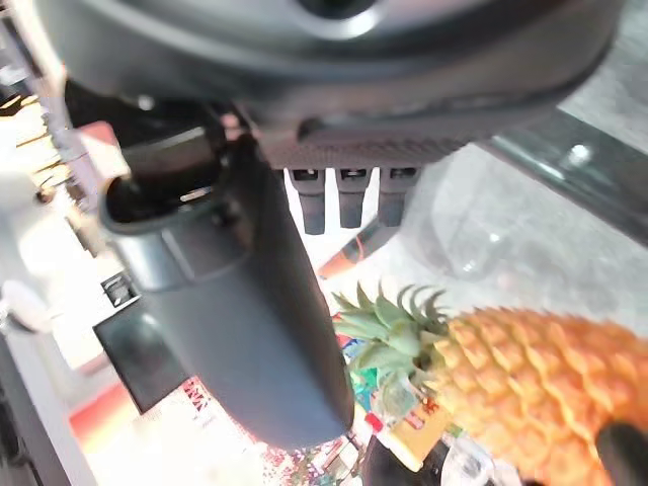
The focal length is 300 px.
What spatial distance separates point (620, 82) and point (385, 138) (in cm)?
27.1

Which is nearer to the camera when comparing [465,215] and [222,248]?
[222,248]

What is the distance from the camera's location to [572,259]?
0.31 metres

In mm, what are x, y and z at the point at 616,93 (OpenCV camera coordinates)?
(217, -117, 217)

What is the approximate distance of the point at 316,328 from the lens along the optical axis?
0.230ft

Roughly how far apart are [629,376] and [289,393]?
159mm

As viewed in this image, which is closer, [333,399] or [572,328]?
[333,399]

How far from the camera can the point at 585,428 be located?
0.444 ft

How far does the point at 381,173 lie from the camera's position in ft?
0.42

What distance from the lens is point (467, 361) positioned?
0.18 metres

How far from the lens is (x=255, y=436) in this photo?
87 millimetres

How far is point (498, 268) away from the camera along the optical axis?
15.25 inches

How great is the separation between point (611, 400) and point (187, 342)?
0.18 metres

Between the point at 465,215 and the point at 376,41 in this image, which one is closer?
the point at 376,41

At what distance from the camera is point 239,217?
5.1cm

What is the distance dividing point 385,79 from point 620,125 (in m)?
0.29

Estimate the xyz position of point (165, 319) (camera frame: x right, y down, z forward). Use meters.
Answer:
(-0.029, 0.013, 0.058)

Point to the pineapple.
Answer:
(537, 375)
